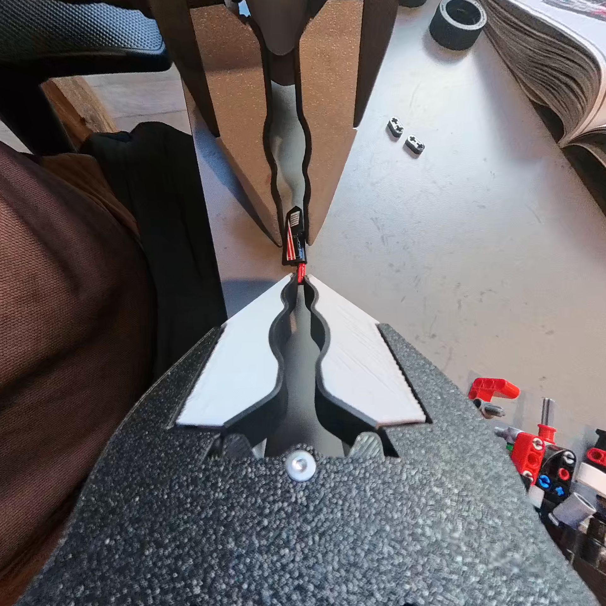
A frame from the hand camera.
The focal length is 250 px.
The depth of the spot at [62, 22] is 20.7 centimetres.
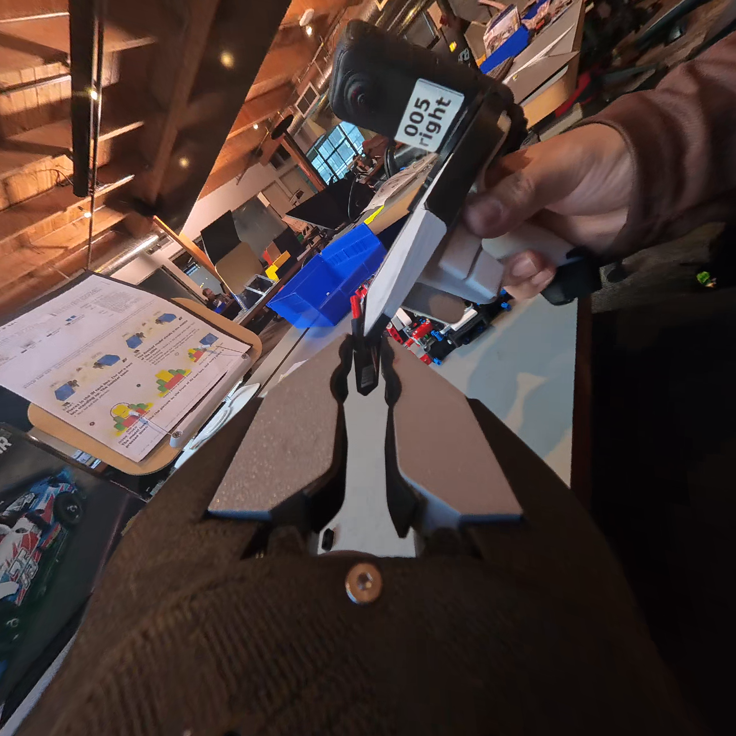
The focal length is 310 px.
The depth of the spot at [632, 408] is 18.5 centimetres.
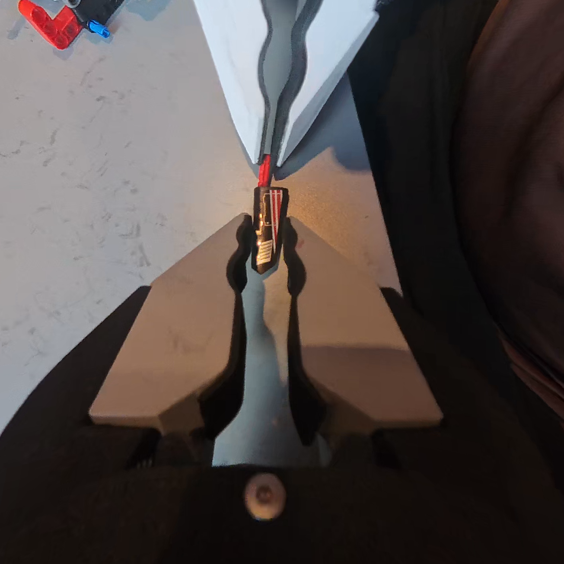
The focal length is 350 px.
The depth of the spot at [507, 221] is 19.1 centimetres.
